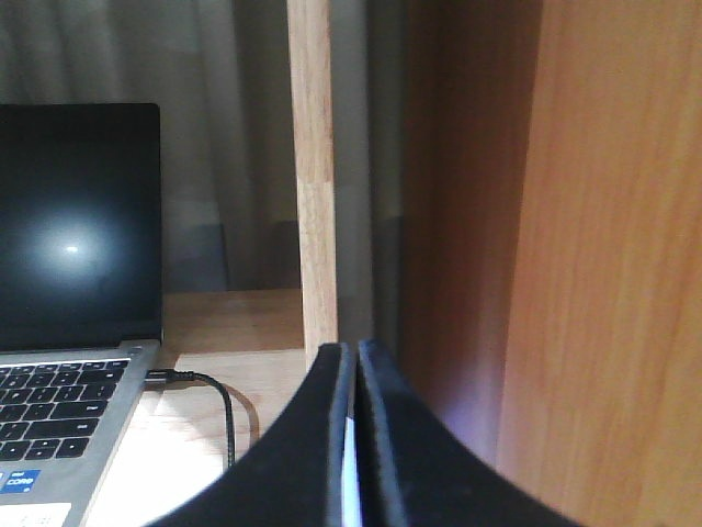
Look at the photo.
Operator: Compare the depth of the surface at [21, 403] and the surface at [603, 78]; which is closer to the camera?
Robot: surface at [603, 78]
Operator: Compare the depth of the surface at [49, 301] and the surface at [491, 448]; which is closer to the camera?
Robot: surface at [491, 448]
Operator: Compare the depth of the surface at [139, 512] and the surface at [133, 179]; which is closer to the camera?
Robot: surface at [139, 512]
